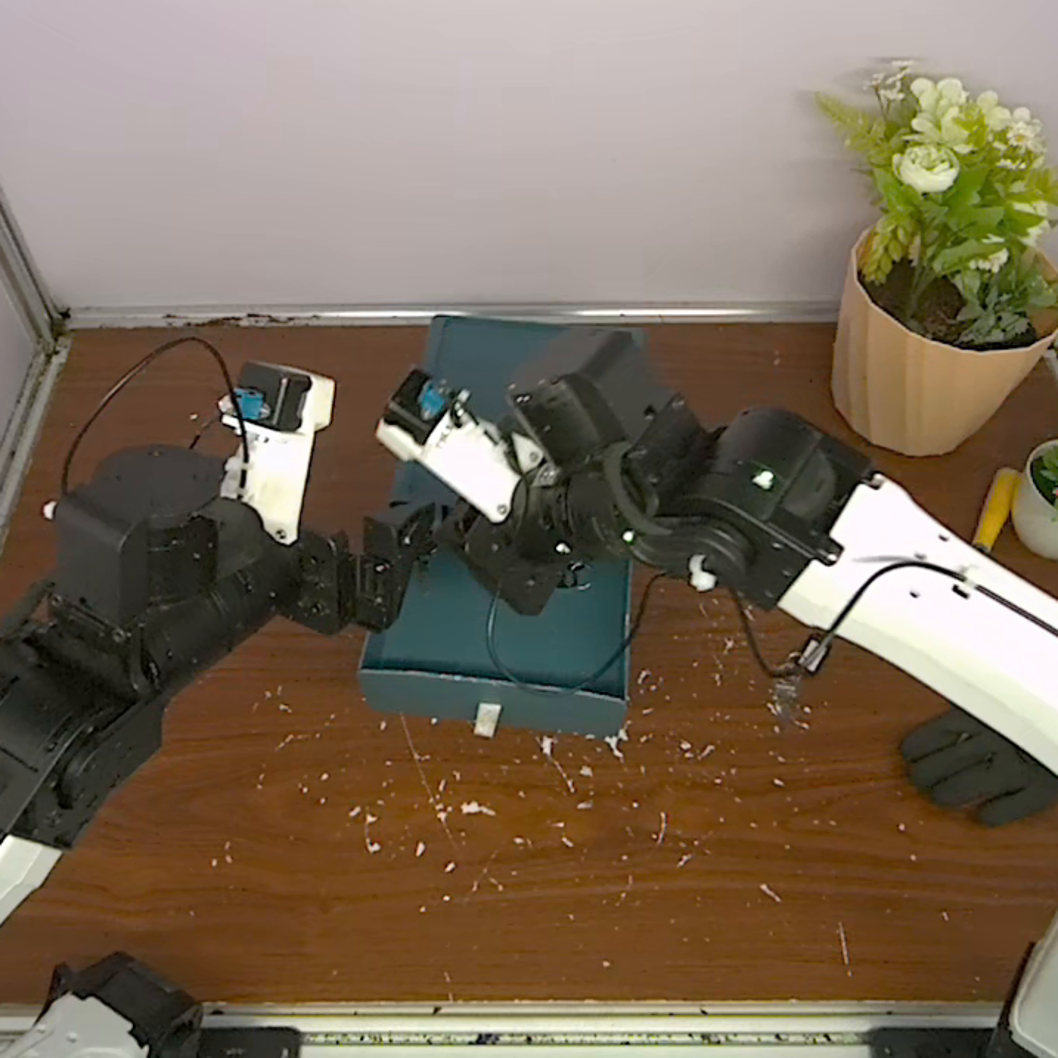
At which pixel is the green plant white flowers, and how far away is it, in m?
(967, 185), 0.914 m
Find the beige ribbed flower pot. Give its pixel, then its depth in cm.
(903, 391), 101.6 cm
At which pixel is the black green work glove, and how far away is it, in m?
(953, 747), 0.894 m
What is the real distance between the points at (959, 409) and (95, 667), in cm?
84.0
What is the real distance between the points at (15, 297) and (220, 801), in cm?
63.6
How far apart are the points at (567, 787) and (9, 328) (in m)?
0.815
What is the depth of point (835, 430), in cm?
113.2
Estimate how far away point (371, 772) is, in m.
0.899
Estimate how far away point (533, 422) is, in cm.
52.2
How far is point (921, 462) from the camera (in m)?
1.094
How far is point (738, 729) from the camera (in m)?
0.920
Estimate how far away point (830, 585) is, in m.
0.465
